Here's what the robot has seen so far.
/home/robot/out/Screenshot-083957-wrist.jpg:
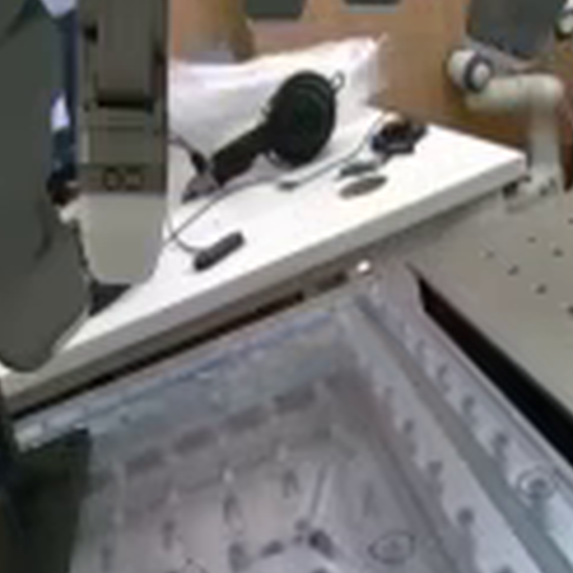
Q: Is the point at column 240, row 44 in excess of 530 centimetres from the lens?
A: No
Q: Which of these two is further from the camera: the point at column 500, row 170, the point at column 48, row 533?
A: The point at column 500, row 170
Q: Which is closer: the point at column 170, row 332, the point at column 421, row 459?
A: The point at column 421, row 459
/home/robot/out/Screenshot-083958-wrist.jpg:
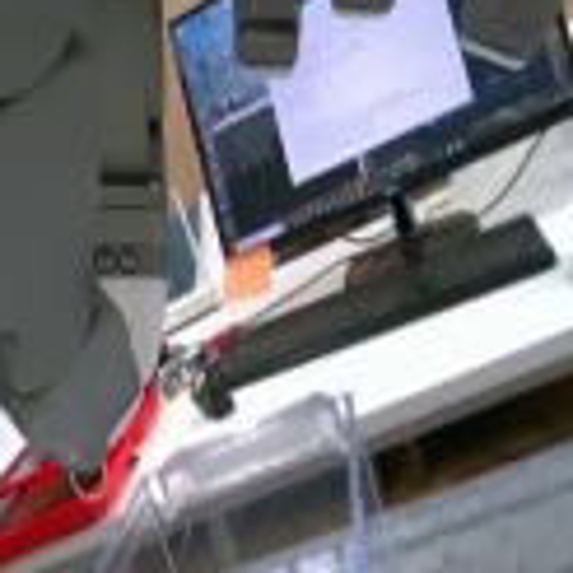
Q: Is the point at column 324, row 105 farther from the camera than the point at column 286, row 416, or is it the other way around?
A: The point at column 324, row 105
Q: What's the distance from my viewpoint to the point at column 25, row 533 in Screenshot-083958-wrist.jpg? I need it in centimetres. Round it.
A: 63 centimetres
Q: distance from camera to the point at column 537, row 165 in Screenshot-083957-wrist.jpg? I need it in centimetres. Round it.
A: 269 centimetres
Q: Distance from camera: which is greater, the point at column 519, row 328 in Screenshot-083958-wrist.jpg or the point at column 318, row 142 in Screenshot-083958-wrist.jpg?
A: The point at column 318, row 142 in Screenshot-083958-wrist.jpg
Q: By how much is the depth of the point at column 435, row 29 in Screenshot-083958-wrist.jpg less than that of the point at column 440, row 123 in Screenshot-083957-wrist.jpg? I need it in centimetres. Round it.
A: 174 centimetres
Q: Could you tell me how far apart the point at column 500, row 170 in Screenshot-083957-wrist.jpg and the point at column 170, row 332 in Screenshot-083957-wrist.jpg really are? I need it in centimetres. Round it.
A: 38 centimetres
